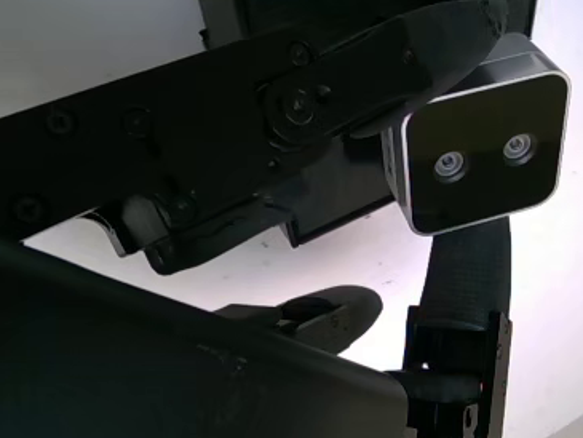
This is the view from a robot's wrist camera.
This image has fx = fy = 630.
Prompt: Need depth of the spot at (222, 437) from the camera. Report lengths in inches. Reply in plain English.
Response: Depth: 2.7 inches.

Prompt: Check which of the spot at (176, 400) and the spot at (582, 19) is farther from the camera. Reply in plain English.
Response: My answer is the spot at (582, 19).

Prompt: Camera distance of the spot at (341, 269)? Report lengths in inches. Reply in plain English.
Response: Approximately 10.6 inches.

